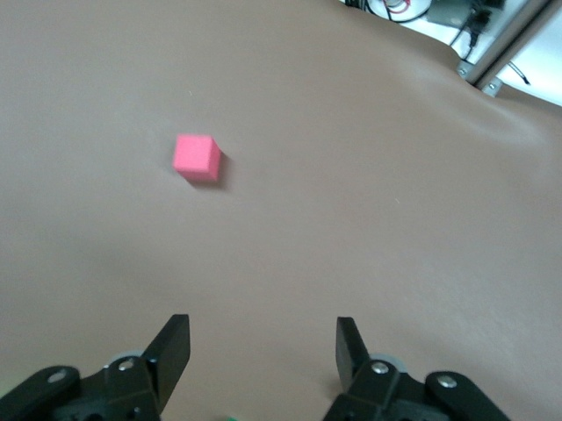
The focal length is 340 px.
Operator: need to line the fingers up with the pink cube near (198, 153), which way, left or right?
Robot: Left.
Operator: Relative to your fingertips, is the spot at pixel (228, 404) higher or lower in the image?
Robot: Lower.
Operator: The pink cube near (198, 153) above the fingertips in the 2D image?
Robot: Yes.
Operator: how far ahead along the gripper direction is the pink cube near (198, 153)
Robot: 408 mm.
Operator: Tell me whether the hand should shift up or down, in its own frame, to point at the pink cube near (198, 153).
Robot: Up.
